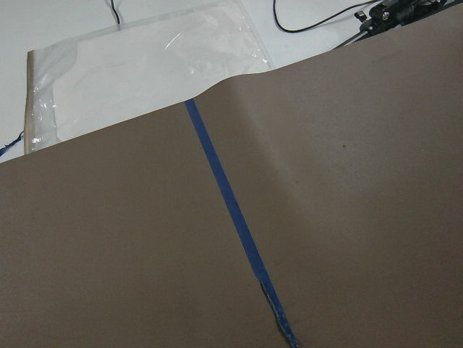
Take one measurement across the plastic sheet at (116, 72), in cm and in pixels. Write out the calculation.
True size ≈ 37.5 cm
Edge pixels: (26, 103), (251, 27)
Size in pixels = √((251 − 26)² + (103 − 27)²) = 237 px
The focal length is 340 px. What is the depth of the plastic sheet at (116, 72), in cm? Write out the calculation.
Distance from the camera = focal length × true size ÷ size in pixels = 340 × 37.5 ÷ 237 = 53.8 cm
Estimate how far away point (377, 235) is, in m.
0.282
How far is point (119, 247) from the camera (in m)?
0.295
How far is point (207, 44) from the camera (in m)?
0.548
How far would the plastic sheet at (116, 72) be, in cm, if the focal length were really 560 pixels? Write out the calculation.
Distance from the camera = focal length × true size ÷ size in pixels = 560 × 37.5 ÷ 237 = 88.6 cm
